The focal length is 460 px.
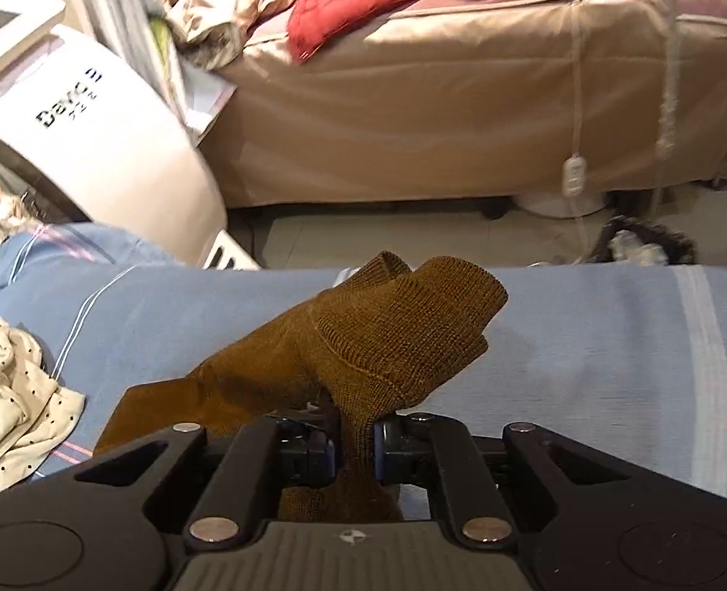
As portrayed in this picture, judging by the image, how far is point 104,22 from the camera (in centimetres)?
79.4

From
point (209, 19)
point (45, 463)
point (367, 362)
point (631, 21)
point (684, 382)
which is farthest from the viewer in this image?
point (209, 19)

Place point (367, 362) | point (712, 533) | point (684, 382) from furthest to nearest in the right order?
point (684, 382)
point (367, 362)
point (712, 533)

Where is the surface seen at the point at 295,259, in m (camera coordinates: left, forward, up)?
(0.189, 1.299, 0.102)

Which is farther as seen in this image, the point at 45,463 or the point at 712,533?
the point at 45,463

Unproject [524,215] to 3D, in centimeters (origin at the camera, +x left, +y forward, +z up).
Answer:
(-41.8, 115.4, 20.6)

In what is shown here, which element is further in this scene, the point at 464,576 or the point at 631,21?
the point at 631,21

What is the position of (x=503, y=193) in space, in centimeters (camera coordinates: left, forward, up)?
(-33.3, 106.7, 24.2)

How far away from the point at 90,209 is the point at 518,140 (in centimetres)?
85.9

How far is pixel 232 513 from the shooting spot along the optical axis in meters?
0.061

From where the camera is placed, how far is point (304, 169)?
3.864ft

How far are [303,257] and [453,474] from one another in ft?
4.073

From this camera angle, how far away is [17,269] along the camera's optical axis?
59.0 centimetres

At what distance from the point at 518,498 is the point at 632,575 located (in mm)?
34

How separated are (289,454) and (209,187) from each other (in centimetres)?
109.2

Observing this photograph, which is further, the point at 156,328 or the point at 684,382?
the point at 156,328

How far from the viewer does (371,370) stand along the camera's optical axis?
124 mm

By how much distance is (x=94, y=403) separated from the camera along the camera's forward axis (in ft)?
1.307

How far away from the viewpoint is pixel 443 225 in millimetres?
1215

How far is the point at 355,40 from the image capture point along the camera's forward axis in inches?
31.21

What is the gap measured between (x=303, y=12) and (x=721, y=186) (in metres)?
1.159

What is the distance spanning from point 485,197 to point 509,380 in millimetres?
955

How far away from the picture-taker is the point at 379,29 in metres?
0.769
